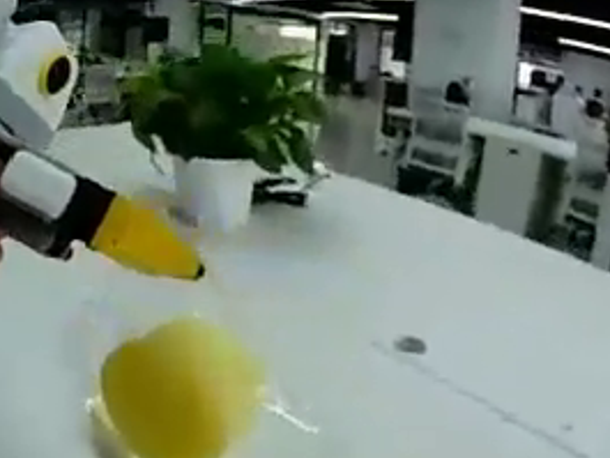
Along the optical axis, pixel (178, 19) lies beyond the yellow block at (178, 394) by 5.51m.
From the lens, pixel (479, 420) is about 0.44m away.
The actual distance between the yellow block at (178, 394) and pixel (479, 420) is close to 0.35m.
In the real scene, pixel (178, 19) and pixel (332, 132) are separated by 2.54m, point to point.
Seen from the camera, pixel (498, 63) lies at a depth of 5.10m.
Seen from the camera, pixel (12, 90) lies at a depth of 0.21m.
